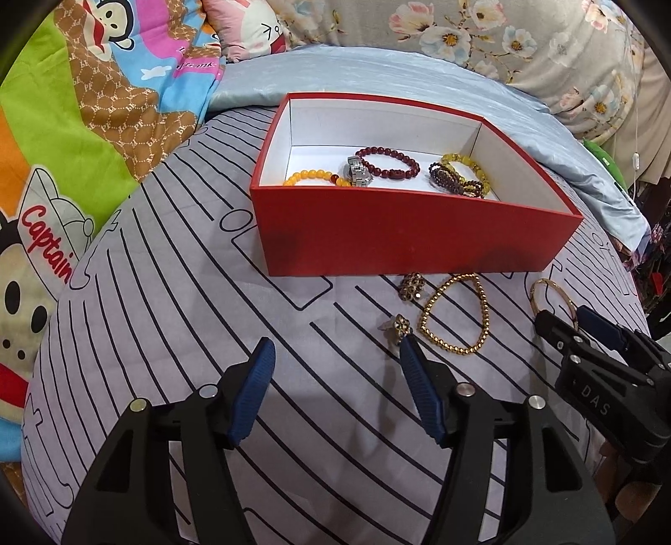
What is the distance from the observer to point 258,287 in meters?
0.152

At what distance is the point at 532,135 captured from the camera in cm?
36.0

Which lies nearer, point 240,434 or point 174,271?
point 240,434

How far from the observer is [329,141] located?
0.260 m

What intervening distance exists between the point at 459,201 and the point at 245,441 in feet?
0.516

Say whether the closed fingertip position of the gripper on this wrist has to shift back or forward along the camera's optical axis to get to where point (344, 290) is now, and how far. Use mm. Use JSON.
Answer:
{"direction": "forward", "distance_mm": 25}

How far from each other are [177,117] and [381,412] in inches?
18.00

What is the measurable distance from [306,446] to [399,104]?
30.1 centimetres

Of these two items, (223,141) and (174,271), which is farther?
(223,141)

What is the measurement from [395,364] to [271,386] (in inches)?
2.61

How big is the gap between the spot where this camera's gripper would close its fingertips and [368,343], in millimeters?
20

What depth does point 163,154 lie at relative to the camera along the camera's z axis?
0.286 metres

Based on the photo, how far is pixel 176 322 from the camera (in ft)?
0.436

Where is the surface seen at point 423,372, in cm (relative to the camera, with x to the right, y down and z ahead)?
(3.2, 3.7, 8.5)

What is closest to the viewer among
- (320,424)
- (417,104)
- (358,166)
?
(320,424)

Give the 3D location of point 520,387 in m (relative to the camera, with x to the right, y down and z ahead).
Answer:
(0.116, 0.072, 0.119)

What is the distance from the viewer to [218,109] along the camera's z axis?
340 mm

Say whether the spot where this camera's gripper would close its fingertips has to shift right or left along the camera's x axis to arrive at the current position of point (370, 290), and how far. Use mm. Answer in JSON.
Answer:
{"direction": "right", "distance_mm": 21}

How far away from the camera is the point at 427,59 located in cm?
74.7

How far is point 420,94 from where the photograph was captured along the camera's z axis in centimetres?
36.5

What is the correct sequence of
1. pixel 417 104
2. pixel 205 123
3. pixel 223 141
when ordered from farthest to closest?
pixel 205 123, pixel 223 141, pixel 417 104

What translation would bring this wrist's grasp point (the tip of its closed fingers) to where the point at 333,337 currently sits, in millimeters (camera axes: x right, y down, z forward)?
(-1, 1, 7)

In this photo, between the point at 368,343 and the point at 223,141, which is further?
the point at 223,141

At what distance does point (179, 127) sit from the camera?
0.966 feet

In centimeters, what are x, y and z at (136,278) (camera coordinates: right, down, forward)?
(-14.5, 0.5, 14.7)

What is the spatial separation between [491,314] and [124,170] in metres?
0.428

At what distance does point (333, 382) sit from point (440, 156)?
0.917 feet
